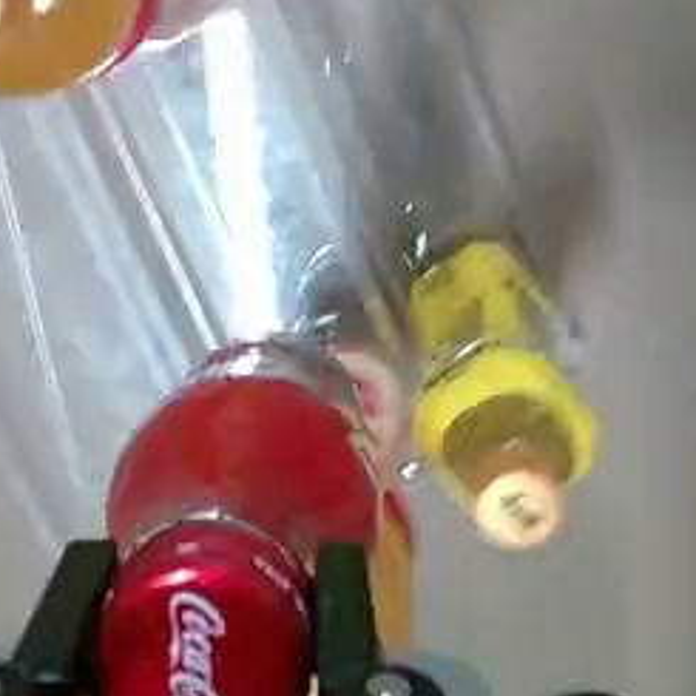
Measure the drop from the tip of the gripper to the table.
The drop is 0.426 meters.
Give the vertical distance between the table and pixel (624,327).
It's 0.000 meters up.
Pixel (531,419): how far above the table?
Its height is 0.183 meters.
